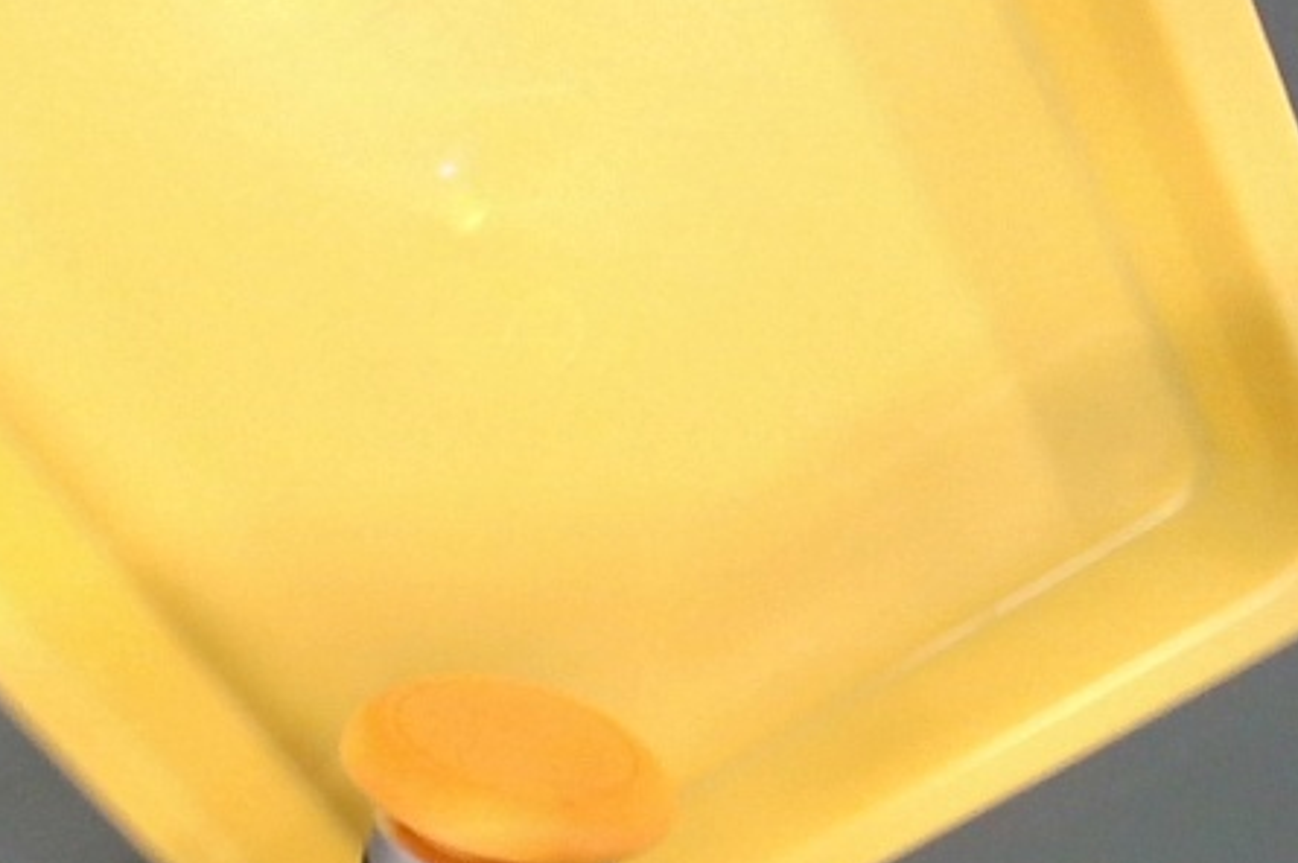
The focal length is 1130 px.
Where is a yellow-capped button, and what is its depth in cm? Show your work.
Position in the image: (503, 782)
Endpoints: (354, 779), (666, 779)
Apparent span = 666 − 354 = 312 px
Actual span ≈ 3.8 cm
Depth = focal length × actual span / apparent span = 1130 × 3.8 / 312 = 13.8 cm
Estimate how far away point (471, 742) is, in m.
0.136
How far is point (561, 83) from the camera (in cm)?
22.0
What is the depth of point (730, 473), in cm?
25.0
